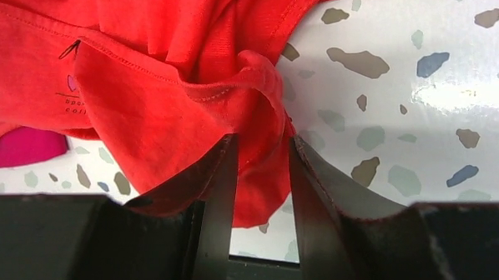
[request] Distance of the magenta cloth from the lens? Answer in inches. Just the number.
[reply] 10.3
